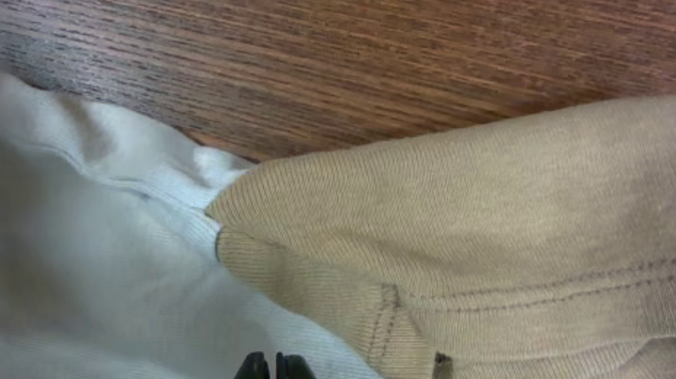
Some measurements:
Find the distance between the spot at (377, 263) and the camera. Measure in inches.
About 3.6 inches.
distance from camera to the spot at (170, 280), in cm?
About 10.9 centimeters.
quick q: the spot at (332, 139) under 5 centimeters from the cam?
No.
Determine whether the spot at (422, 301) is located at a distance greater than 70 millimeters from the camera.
Yes.
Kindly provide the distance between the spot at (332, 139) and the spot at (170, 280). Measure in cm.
About 5.1 centimeters.
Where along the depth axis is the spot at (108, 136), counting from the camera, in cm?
About 10.9 centimeters.
